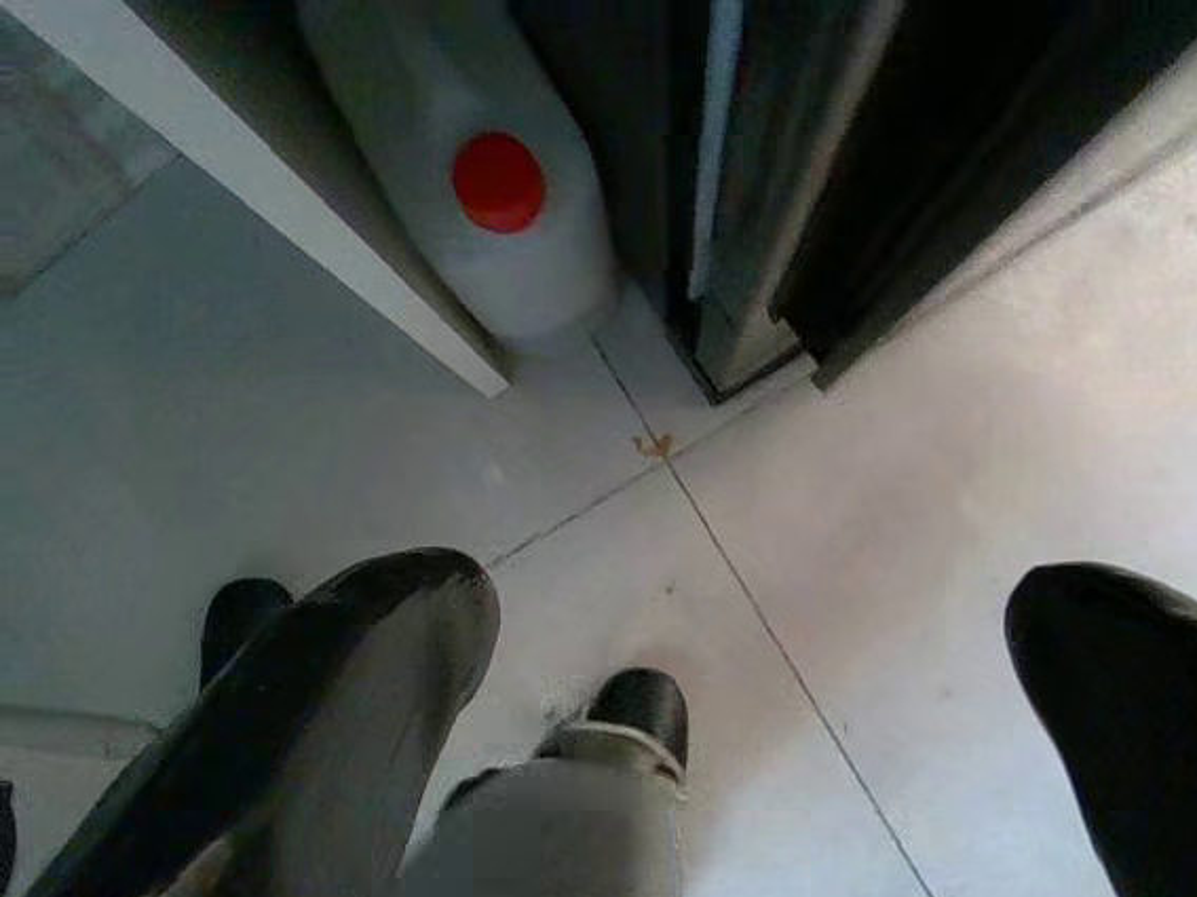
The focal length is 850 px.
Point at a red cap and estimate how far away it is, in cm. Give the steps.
Pixel: (495, 174)
Edge pixels: (460, 202), (538, 164)
Size in the image = sqrt((538 - 460)^2 + (202 - 164)^2) = 87 px
Actual size ≈ 4.0 cm
Depth = focal length * actual size / size in the image = 850 * 4.0 / 87 = 39.1 cm
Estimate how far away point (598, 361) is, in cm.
61.5
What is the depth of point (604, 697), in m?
0.600
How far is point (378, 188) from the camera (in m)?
0.406
